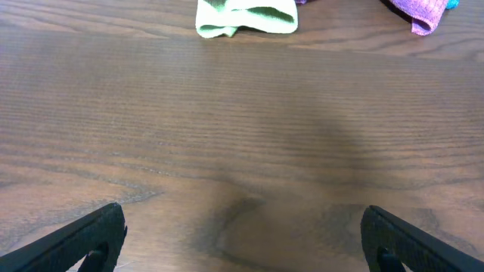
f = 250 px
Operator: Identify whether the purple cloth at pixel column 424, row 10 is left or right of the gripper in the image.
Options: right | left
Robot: right
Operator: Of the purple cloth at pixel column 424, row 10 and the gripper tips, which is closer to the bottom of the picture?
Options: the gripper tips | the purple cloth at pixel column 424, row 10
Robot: the gripper tips
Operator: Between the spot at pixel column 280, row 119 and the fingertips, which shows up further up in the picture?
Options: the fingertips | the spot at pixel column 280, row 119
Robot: the spot at pixel column 280, row 119
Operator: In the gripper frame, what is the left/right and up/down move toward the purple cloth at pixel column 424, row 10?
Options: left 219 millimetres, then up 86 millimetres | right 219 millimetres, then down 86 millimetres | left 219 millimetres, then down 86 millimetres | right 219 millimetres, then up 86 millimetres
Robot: right 219 millimetres, then up 86 millimetres
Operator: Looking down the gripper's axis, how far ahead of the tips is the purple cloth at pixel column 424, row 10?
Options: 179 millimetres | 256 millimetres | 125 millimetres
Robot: 256 millimetres
